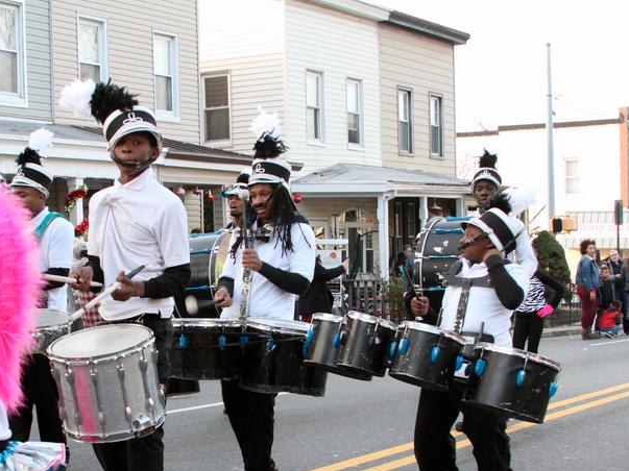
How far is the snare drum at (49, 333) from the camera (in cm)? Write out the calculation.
Opposite edges: (46, 308), (46, 354)
Real size ≈ 26.4 cm
Apparent size = 354 - 308 = 46 px
Focal length ≈ 1090 px
Depth = focal length × real size / apparent size = 1090 × 26.4 / 46 = 625.6 cm
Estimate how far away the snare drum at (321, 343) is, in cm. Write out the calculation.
Opposite edges: (330, 313), (324, 369)
Real size ≈ 31.5 cm
Apparent size = √((330 - 324)² + (369 - 313)²) = 56 px
Depth = focal length × real size / apparent size = 1090 × 31.5 / 56 = 613.1 cm
